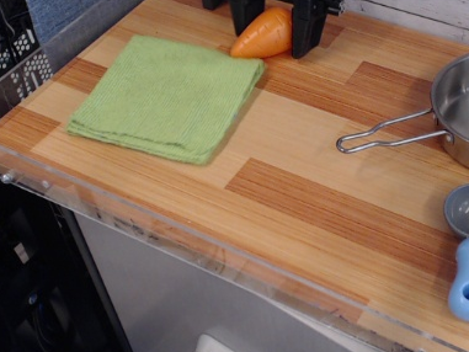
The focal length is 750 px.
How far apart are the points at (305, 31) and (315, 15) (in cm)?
1.4
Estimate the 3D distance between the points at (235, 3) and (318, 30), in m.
0.063
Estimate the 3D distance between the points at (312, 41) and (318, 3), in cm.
4.0
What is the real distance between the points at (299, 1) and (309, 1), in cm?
0.8
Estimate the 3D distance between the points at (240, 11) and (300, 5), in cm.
5.4
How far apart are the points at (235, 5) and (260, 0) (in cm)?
2.7
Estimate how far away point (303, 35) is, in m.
0.531
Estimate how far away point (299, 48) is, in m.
0.540
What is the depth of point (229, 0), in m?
0.546
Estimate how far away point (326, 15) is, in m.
0.543
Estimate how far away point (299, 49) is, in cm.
54.1
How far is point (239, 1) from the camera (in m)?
0.543
